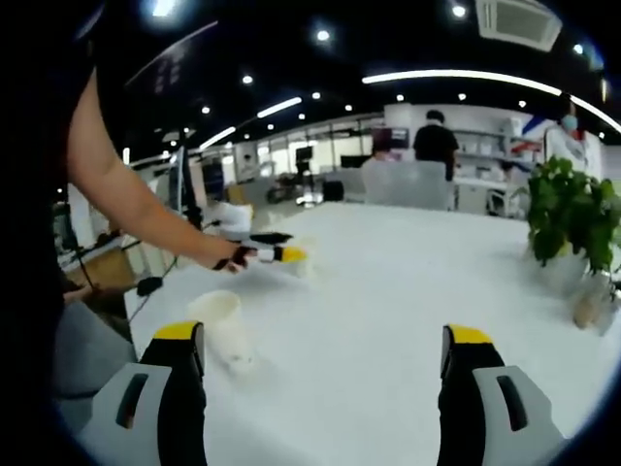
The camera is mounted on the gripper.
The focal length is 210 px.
**Question:** Tell me how far into the scene the spot at pixel (252,136) sits, measured from the camera.
**Answer:** 508.8 cm

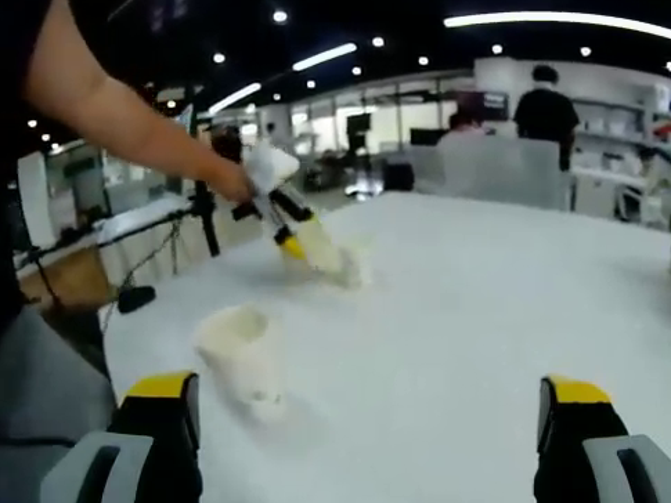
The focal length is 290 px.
**Question:** Tell me how far into the scene the spot at pixel (329,382) sits, measured from the camera.
**Answer:** 30.1 cm

